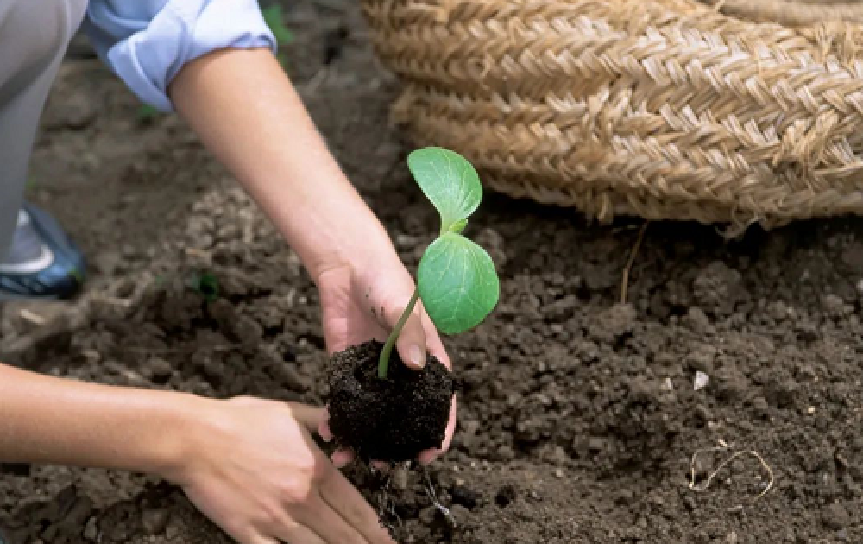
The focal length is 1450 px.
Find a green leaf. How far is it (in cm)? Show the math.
Pixel: (458, 284)
Opposite edges: (451, 234), (463, 330)
Apparent size = √((463 − 451)² + (330 − 234)²) = 97 px
Real size ≈ 4.4 cm
Depth = focal length × real size / apparent size = 1450 × 4.4 / 97 = 65.8 cm
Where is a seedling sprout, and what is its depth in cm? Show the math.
Pixel: (451, 253)
Opposite edges: (446, 334), (451, 151)
Apparent size = √((451 − 446)² + (334 − 151)²) = 183 px
Real size ≈ 8.4 cm
Depth = focal length × real size / apparent size = 1450 × 8.4 / 183 = 66.6 cm
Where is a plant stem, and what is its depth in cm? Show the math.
Pixel: (396, 337)
Opposite edges: (378, 377), (416, 289)
Apparent size = √((416 − 378)² + (377 − 289)²) = 96 px
Real size ≈ 4.9 cm
Depth = focal length × real size / apparent size = 1450 × 4.9 / 96 = 74.0 cm
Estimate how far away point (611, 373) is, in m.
0.892
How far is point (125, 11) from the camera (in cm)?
87.0
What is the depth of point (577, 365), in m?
0.899
